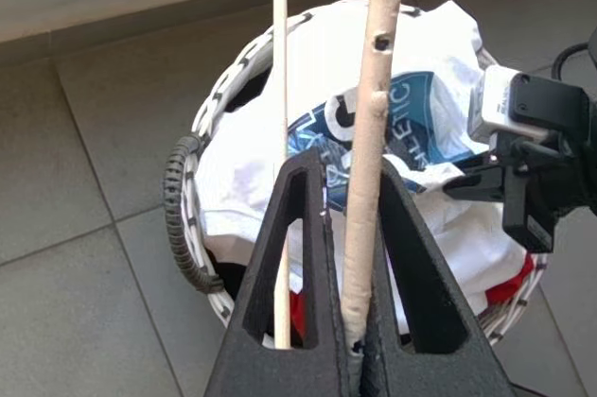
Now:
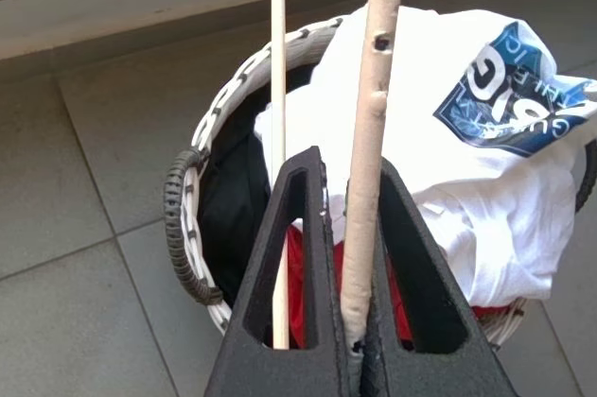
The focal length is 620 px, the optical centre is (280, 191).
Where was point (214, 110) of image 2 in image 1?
[215, 95]
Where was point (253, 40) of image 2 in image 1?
[255, 23]
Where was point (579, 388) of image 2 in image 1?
[579, 376]
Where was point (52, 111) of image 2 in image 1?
[50, 95]
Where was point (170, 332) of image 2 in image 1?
[170, 319]
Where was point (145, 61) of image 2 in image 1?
[144, 46]
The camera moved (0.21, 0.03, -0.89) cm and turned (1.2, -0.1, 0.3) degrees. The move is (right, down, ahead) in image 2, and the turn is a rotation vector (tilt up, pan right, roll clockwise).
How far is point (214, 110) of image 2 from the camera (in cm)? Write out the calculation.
Match in image 1: (215, 95)
Lens distortion: small
Corrected for the turn = (215, 95) rotated by (-1.2, 0.1, -0.3) degrees = (216, 109)
Parallax in x = 216 - 214 = 2 px, too small to triangulate
Depth ≈ 55.6 cm
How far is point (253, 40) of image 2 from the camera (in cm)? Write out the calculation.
Match in image 1: (255, 23)
Lens distortion: small
Corrected for the turn = (255, 23) rotated by (-1.2, 0.1, -0.3) degrees = (255, 37)
Parallax in y = 37 - 40 = -3 px, too small to triangulate
Depth ≈ 97.1 cm
